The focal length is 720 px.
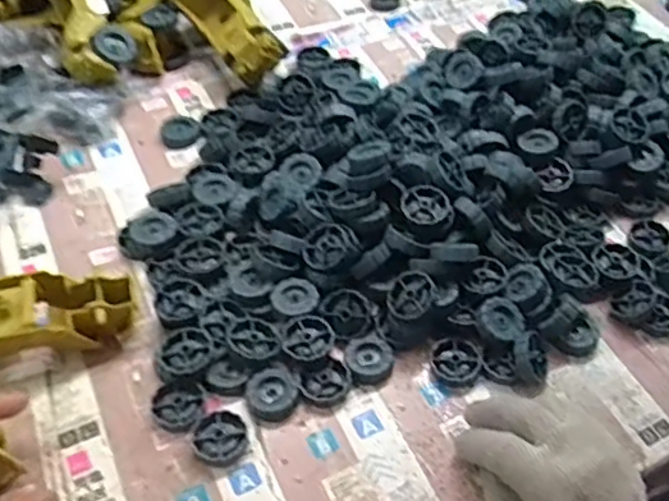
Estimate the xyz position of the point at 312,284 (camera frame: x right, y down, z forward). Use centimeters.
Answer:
(-1.7, 2.8, 59.6)

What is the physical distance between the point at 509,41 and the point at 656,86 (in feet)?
0.538

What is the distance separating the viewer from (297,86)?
0.749 m

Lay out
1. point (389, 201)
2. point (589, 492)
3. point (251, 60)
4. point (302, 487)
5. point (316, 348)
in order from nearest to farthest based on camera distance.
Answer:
point (589, 492) → point (302, 487) → point (316, 348) → point (389, 201) → point (251, 60)

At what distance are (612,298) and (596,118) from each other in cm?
19.1

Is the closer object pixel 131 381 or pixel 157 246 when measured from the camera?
pixel 131 381

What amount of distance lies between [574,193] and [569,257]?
88 millimetres

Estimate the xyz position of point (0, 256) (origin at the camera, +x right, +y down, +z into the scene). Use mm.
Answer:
(-282, 5, 649)

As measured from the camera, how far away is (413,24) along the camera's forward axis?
876 mm

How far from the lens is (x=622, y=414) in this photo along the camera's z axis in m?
0.532

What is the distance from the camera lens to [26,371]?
1.877ft

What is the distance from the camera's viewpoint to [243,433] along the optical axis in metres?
0.525

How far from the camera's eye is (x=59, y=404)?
554 mm

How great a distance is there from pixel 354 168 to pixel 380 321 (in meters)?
0.140

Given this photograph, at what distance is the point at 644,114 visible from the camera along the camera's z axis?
65.7cm

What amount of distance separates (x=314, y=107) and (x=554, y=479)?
17.35 inches

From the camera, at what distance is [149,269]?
630 millimetres

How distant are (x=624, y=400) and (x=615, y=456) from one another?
7.9cm

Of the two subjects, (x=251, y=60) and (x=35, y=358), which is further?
(x=251, y=60)

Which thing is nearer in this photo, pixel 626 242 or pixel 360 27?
pixel 626 242

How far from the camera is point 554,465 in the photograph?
43.9 cm

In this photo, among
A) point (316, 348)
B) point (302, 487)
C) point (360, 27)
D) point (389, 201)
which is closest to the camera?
point (302, 487)

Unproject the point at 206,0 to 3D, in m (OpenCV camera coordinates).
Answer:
(-0.135, -0.268, 0.798)
